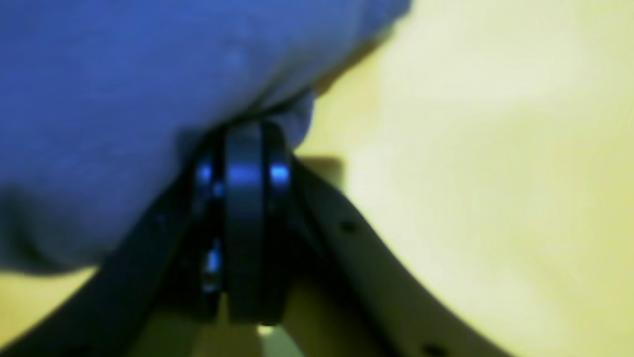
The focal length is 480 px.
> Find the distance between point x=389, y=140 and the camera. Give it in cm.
14 centimeters.
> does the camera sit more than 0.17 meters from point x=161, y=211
No.
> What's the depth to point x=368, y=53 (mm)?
136 millimeters.
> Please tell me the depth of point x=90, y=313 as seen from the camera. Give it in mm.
61 millimeters.
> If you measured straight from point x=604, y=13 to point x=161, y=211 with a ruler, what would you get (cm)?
13 centimeters.
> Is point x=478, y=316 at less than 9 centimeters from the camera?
No.
